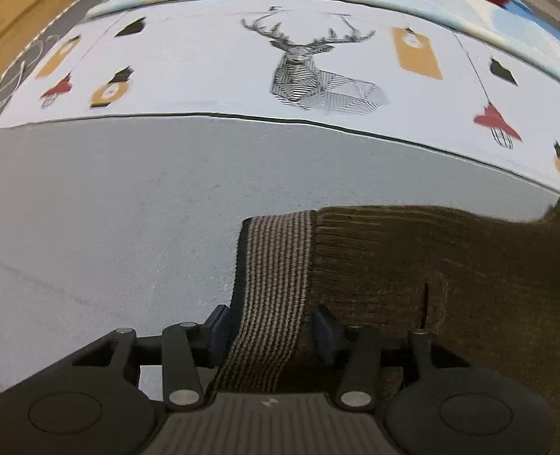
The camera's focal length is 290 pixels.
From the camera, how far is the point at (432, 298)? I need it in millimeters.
approx. 159 mm
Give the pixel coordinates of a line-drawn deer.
(311, 77)
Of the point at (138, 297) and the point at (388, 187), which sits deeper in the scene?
the point at (388, 187)
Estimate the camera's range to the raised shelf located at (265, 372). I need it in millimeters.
raised shelf not visible
